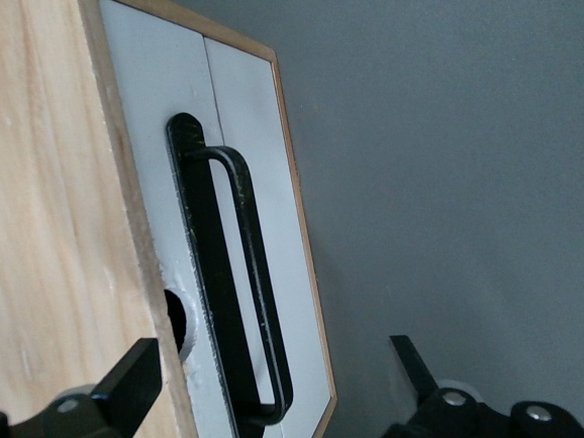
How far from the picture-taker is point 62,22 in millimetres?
169

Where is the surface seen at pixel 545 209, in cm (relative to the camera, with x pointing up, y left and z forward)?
(0.7, -19.6, 29.7)

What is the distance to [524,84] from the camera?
28.6cm

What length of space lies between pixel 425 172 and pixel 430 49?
0.097 metres

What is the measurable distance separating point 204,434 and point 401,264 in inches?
8.38

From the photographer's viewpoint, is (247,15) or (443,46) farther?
(247,15)

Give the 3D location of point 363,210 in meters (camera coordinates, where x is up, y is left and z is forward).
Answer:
(0.008, -0.064, 0.350)

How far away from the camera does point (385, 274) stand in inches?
13.94

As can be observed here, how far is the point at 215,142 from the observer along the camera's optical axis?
0.250 meters

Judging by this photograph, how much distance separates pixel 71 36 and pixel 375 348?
33.5 cm

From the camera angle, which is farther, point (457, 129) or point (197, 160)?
point (457, 129)

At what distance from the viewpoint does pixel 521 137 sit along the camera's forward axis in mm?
293

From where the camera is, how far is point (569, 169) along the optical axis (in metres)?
0.285

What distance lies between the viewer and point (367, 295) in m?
0.364

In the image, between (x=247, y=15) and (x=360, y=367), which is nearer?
(x=247, y=15)

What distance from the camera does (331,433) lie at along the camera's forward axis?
0.407 m

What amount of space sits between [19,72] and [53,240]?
0.268 ft

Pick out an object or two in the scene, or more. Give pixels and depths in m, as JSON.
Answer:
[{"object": "black bar handle", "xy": [252, 269], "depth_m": 0.215}]
